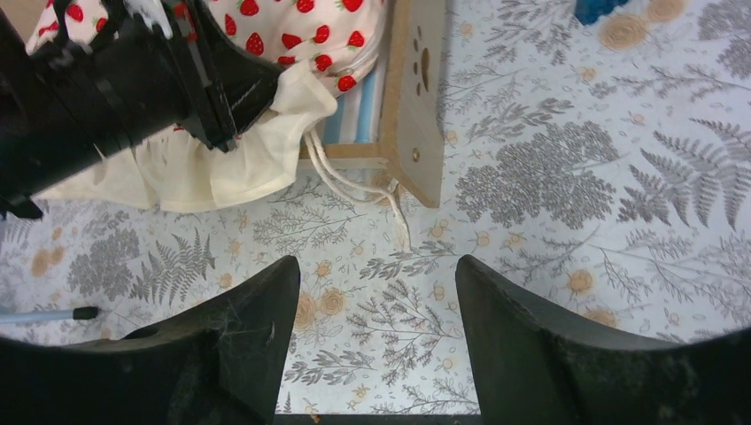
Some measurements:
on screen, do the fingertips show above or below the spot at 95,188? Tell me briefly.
In the 2D image, the fingertips are below the spot at 95,188.
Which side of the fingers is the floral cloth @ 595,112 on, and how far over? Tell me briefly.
It comes to 20.9 centimetres right.
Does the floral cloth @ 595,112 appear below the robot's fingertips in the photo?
No.
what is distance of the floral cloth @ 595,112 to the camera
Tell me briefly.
I'd estimate 36.6 centimetres.
